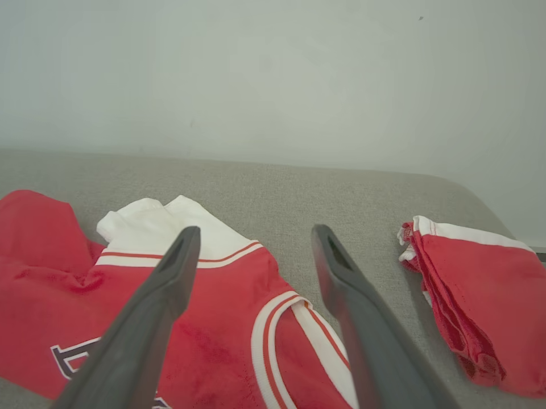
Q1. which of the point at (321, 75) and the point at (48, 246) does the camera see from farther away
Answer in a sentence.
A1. My answer is the point at (321, 75).

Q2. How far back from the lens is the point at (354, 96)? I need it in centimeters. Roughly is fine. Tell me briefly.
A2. Close to 53 centimetres.

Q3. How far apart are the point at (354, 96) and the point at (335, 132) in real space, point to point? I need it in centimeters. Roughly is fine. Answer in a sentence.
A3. That's roughly 7 centimetres.

